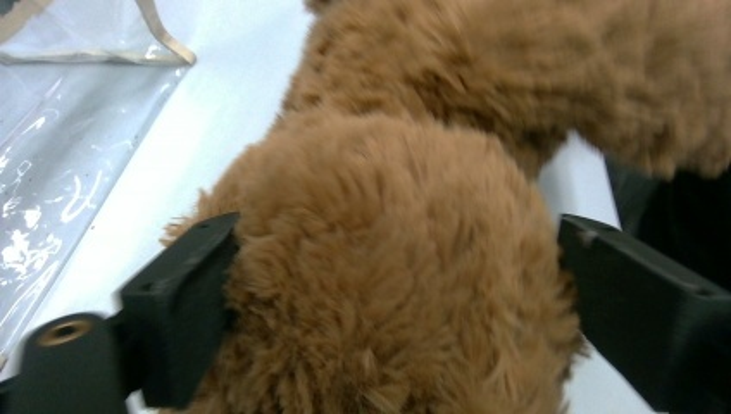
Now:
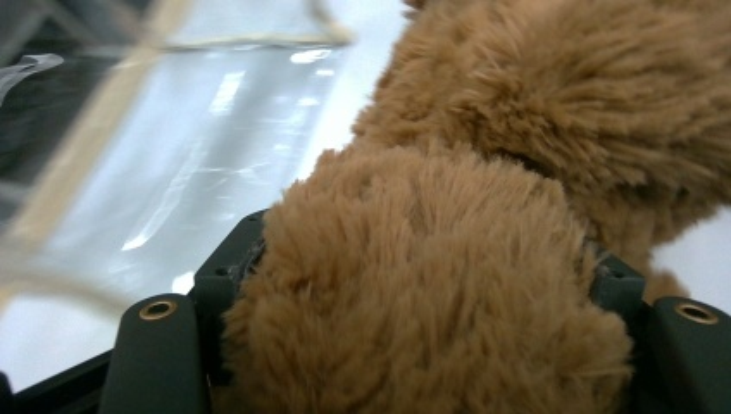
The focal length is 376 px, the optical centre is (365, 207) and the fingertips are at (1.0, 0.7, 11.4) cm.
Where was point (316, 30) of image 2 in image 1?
[156, 47]
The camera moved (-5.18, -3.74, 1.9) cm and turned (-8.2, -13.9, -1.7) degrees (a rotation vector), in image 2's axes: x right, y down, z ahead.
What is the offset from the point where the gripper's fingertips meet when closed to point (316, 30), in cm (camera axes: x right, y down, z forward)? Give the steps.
In image 1: (156, 47)
Lens distortion: small
Corrected for the turn = (156, 47) rotated by (8.2, 13.9, 1.7) degrees = (258, -6)
Disparity in x = 258 - 316 = -58 px
Pixels from centre = 258 - 365 = -107 px
Depth = (focal length · move right - pixels from centre · move ahead) / disparity = (376 · (-5.18) - (-107) · 1.9) / (-58) = (-1947.68 - (-203.3)) / (-58) = -1744.38 / (-58) = 30.1 cm
Right of the camera = (x - centre x) · depth / focal length = (316 - 365) · 30.1 / 376 = -3.9 cm
Down from the camera = (y - centre y) · depth / focal length = (30 - 207) · 30.1 / 376 = -14.2 cm
From the fingertips = (right, down, depth) - fingertips = (-3.9, -14.2, 30.1) - (1.0, 0.7, 11.4) = (-4.9, -14.9, 18.7) cm
Between the fingers? no
